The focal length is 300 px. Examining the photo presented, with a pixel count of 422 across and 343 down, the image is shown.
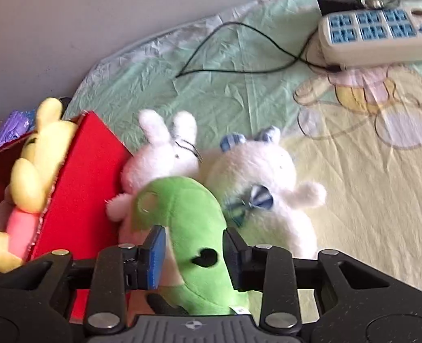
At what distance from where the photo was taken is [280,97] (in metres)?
0.365

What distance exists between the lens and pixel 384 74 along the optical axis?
313 millimetres

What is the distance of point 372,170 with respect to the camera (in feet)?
0.855

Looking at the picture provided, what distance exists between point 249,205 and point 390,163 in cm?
14.8

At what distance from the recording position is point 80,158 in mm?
262

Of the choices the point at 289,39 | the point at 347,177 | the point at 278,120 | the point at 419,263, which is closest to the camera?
the point at 419,263

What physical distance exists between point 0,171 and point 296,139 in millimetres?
434

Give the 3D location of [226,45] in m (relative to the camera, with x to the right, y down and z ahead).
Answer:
(0.029, -0.215, 0.485)

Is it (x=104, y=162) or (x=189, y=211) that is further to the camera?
(x=104, y=162)

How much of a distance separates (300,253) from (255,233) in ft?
0.128

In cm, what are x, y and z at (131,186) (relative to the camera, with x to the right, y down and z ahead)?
(-7.7, 1.5, 28.6)

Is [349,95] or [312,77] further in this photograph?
[312,77]

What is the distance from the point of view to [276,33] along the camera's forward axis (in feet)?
1.472

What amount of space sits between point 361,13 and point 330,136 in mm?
204

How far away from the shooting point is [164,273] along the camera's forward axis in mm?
204

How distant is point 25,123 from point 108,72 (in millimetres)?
285

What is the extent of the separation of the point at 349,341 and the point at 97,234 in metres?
0.255

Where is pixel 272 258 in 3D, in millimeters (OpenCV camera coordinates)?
(19, 27, 91)

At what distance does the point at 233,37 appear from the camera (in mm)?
487

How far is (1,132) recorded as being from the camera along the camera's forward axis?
0.635 metres

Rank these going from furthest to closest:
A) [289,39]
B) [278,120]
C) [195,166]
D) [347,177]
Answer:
1. [289,39]
2. [278,120]
3. [195,166]
4. [347,177]

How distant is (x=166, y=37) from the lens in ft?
1.949

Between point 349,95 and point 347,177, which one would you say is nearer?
point 347,177
